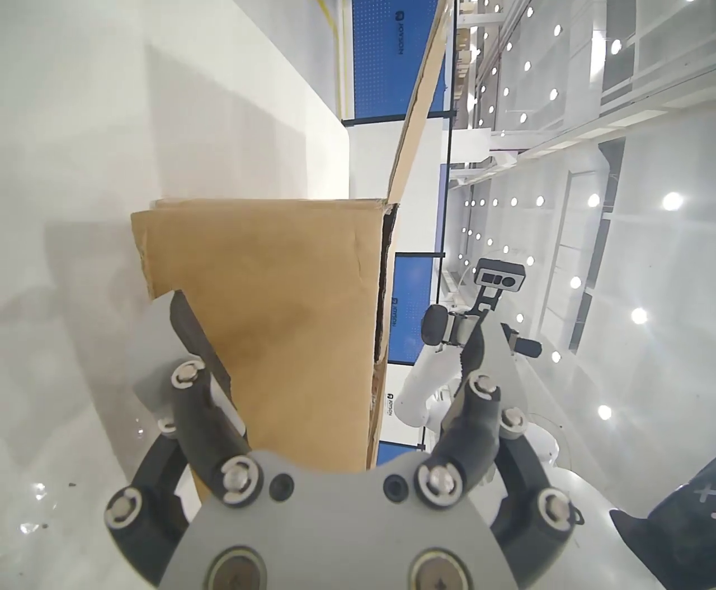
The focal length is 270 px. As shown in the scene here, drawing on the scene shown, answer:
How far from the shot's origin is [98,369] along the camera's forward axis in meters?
0.15

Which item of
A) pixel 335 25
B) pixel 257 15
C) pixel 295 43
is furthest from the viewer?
pixel 335 25

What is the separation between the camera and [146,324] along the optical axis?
0.288ft

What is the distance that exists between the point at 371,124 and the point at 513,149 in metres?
4.02

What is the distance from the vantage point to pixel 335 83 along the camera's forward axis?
8.471 feet

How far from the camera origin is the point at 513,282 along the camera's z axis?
1.301 ft

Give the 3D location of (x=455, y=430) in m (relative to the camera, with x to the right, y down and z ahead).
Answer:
(0.030, 0.035, 0.071)

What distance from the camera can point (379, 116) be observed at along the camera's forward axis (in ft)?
8.79

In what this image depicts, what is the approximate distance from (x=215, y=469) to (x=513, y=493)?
0.08 meters

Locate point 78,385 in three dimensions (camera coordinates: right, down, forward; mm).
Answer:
(-149, 48, 142)

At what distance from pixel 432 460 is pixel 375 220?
115 millimetres

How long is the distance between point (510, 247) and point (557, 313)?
203.8 centimetres

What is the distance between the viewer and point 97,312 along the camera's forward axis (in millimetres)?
149

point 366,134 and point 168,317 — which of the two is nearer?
point 168,317

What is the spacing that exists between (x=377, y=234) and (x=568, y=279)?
20.842 feet

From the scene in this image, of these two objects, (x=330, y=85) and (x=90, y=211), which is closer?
(x=90, y=211)

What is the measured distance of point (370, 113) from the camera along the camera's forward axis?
8.856 ft

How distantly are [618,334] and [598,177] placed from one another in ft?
8.54

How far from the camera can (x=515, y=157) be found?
17.257 feet

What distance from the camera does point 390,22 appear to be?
237.7 cm

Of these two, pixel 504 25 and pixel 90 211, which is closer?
pixel 90 211

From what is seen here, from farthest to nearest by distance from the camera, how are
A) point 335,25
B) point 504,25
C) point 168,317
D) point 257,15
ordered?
point 504,25, point 335,25, point 257,15, point 168,317

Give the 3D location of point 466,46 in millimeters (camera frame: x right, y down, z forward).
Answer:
(2494, -5087, 5012)
